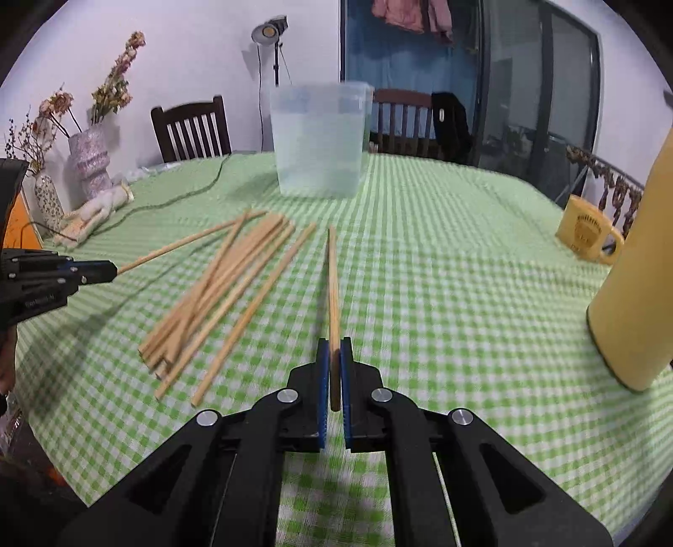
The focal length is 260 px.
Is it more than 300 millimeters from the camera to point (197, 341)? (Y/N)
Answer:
N
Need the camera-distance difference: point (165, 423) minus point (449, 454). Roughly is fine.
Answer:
71 millimeters more distance.
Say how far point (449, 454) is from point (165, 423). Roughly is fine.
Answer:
It comes to 164 millimeters.
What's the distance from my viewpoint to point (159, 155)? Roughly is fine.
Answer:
I'd estimate 858 millimeters.
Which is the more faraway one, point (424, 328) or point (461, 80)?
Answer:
Point (461, 80) is the farther one.
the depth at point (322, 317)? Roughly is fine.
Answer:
Around 200 millimeters.
